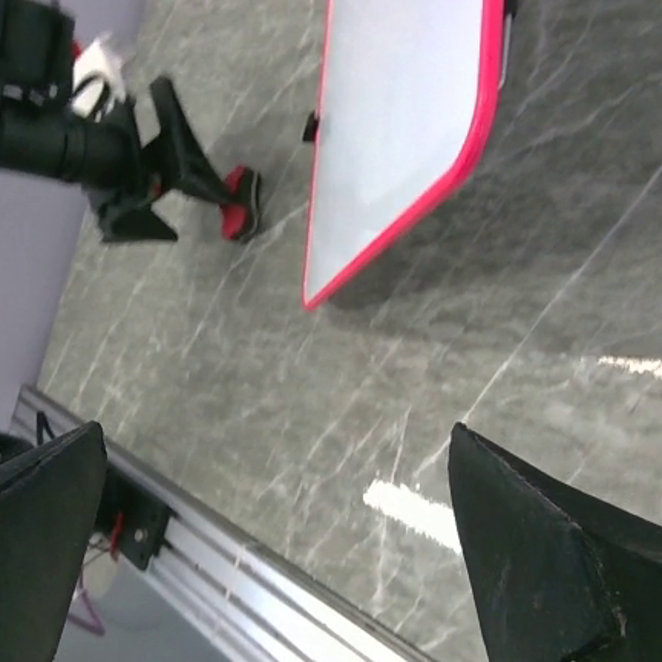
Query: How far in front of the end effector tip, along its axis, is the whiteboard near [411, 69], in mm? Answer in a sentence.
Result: Along the tool axis, the whiteboard near [411, 69] sits beyond the tool tip by 204 mm.
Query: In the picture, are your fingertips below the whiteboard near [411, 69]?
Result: Yes.
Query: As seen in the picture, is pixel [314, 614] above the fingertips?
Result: No.
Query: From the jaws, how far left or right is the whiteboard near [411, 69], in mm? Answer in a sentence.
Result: Seen from the wrist camera, the whiteboard near [411, 69] is offset from the fingertips by 58 mm right.
